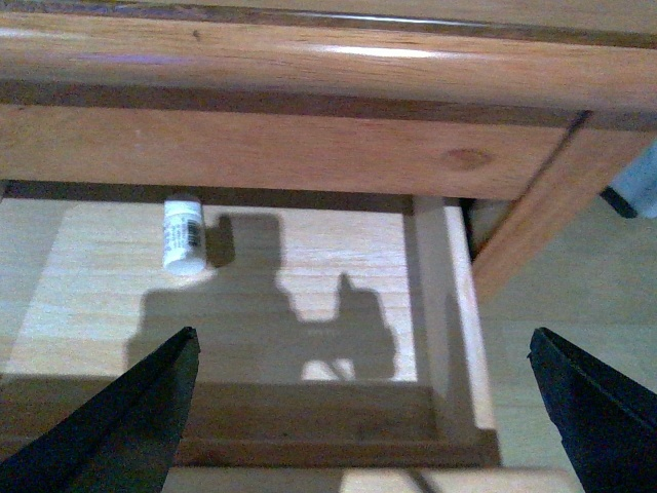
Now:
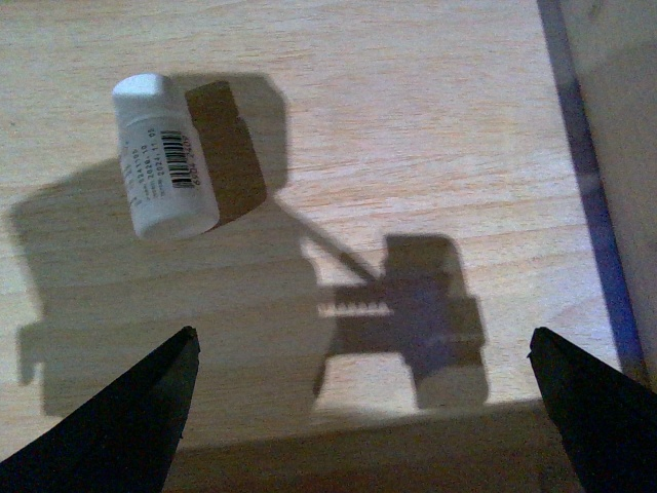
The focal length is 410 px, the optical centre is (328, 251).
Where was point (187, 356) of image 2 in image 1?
on the gripper
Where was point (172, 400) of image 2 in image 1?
on the gripper
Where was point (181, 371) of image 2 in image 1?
on the gripper
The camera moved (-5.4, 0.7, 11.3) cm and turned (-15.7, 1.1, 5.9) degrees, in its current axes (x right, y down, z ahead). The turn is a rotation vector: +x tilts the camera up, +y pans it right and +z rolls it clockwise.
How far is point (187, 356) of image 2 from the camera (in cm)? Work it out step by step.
Same point in image 1: it moves with the camera, so can't triangulate
Estimated depth ≈ 9.4 cm
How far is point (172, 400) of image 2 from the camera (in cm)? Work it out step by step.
Same point in image 1: it moves with the camera, so can't triangulate
Estimated depth ≈ 8.7 cm
